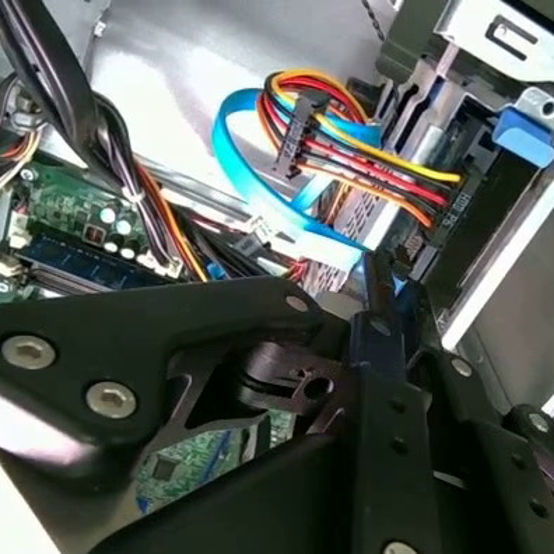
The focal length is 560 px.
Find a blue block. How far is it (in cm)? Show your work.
Position in the image: (518, 133)
Endpoints: (516, 154), (536, 122)
Span in the image = √((536 − 516)² + (154 − 122)²) = 38 px
Real span ≈ 1.0 cm
Depth = focal length × real span ÷ span in the image = 560 × 1.0 ÷ 38 = 14.7 cm
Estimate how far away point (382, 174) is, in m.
0.153
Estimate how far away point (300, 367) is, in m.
0.110
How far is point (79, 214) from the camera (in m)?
0.296
